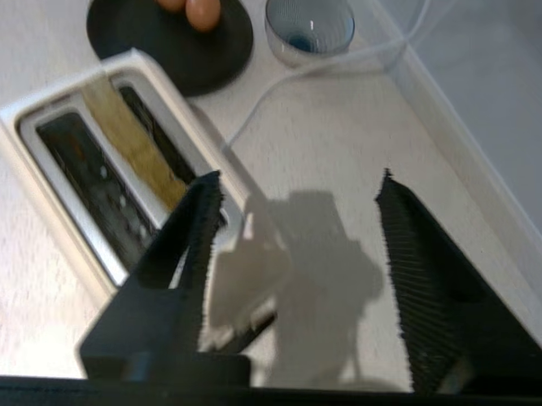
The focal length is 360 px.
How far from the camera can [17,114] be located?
0.753 feet

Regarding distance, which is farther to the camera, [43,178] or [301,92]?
[301,92]

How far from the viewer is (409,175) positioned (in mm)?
489

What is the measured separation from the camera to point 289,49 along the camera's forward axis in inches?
17.60

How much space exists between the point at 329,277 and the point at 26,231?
32.5 cm

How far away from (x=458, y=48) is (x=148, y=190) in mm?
379

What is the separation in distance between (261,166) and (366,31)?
25.7 centimetres

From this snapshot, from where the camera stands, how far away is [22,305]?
1.101 ft

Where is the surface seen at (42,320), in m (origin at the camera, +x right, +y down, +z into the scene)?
(-0.215, 0.110, 0.335)

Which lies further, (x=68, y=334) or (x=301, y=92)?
(x=301, y=92)

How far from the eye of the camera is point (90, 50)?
1.386 ft

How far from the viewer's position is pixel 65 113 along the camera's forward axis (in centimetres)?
23.8

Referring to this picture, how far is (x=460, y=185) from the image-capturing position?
48.0cm

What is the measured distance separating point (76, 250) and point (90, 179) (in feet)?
0.150

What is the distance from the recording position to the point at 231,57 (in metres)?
0.458

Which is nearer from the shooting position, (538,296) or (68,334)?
(68,334)

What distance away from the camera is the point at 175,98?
0.251 m

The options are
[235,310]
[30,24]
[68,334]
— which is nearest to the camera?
[235,310]

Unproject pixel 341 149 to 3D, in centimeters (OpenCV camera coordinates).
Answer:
(9.3, -7.3, 48.7)

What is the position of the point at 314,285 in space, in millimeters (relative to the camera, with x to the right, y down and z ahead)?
(49, 94, 421)

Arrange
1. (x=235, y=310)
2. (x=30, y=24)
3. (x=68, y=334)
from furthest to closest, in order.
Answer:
(x=30, y=24) → (x=68, y=334) → (x=235, y=310)

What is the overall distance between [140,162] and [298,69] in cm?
31.4

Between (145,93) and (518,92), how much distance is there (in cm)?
36.5
